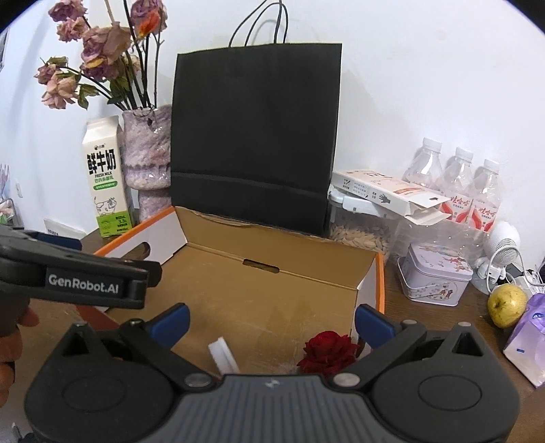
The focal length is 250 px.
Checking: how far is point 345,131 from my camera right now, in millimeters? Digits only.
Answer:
381
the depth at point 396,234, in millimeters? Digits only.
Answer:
338
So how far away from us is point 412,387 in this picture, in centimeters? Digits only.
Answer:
4.8
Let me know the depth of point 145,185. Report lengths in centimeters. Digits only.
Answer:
39.3
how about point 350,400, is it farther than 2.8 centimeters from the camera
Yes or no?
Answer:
Yes.
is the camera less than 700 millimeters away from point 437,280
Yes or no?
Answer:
Yes.
